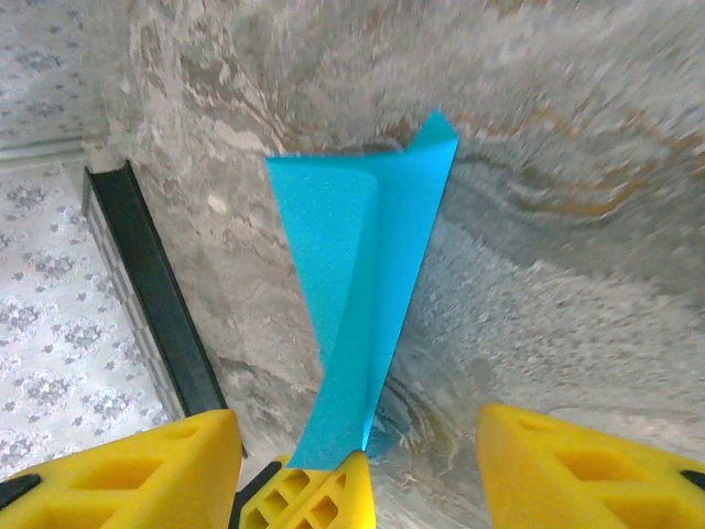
**How far does the dark rail at x=154, y=297 lie from the point of view of this shot?
A. 87.3 cm B. 45.9 cm C. 315.9 cm D. 166.1 cm**
B

**how much behind the spot at x=290, y=498 is the spot at x=262, y=422
A. 38.1 cm B. 73.2 cm C. 19.8 cm**
C

**Can you tell how far the spot at x=556, y=58 is from the camera?
A. 10.4 cm B. 4.9 cm C. 46.5 cm D. 22.0 cm**
A

**Length of the straight line joining the dark rail at x=154, y=297 and the spot at x=290, y=498?
A. 342.4 cm B. 33.1 cm C. 72.1 cm D. 157.1 cm**
B

**Is the spot at x=19, y=214 more remote from the camera than the spot at x=165, y=317?
A. No B. Yes**
B

